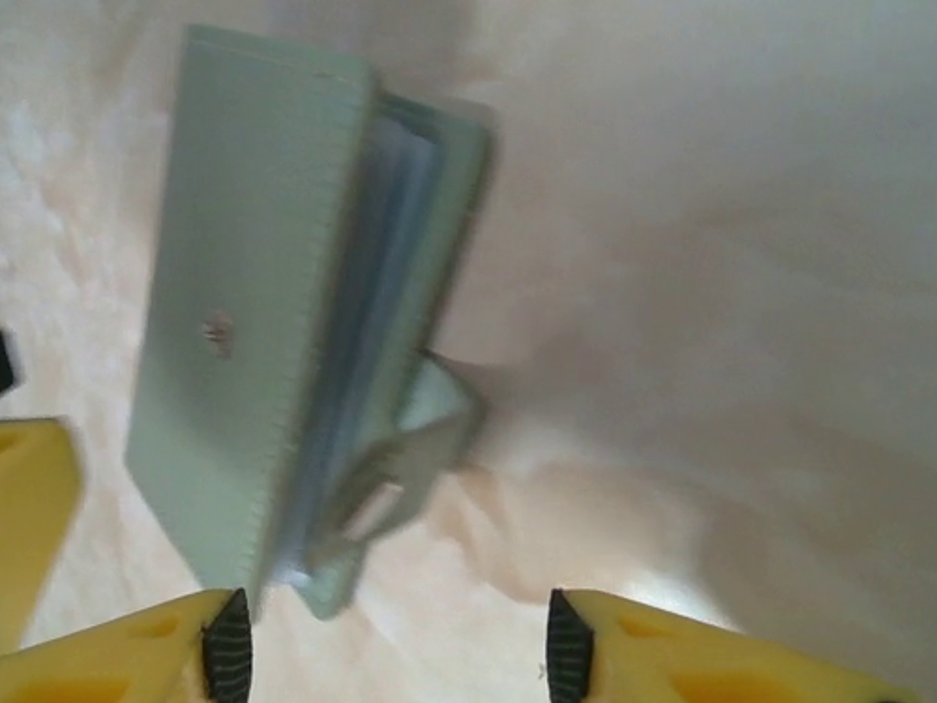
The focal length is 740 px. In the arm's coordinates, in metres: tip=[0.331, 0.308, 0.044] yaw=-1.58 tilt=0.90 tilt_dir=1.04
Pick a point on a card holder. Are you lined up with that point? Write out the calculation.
Card holder: pixel (297, 424)
Where the gripper would land if lowered straight down: (555, 565)
Error right in the picture ≈ -0.034 m
Error up in the picture ≈ 0.021 m
Picture right, in the arm's axes = (cos(yaw), sin(yaw)) = (cos(-1.58), sin(-1.58)) = (-0.009, -1.000)
Picture up, in the arm's axes = (-sin(yaw), cos(yaw)) = (1.000, -0.009)
Move = error right · picture right + error up · picture up = -0.034 · (-0.009, -1.000) + 0.021 · (1.000, -0.009) = (0.021, 0.034) m
New position = tip + move = (0.331, 0.308) + (0.021, 0.034) = (0.352, 0.342) m
Distance to move = √(0.021² + 0.034²) = 0.040 m
Lined up (within 0.02 m)? 0.040 ≥ 0.02, so no
